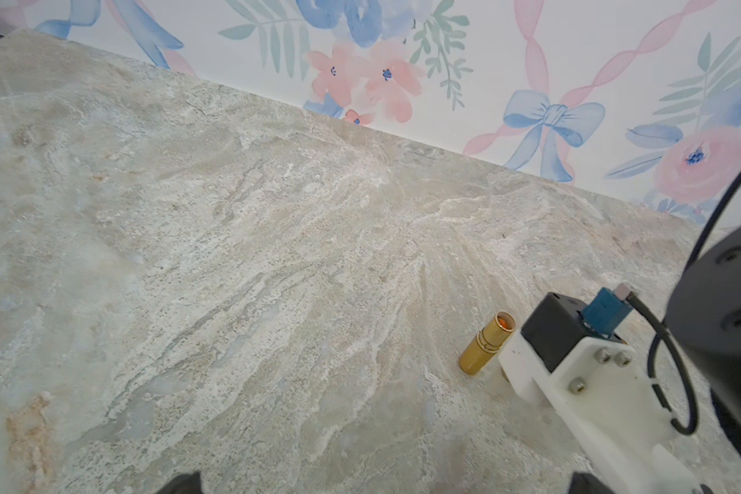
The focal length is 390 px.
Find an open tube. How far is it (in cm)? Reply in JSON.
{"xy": [487, 342], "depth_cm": 28.5}
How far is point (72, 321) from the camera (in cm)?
24.4
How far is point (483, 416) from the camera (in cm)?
29.1
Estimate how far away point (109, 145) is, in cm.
34.6
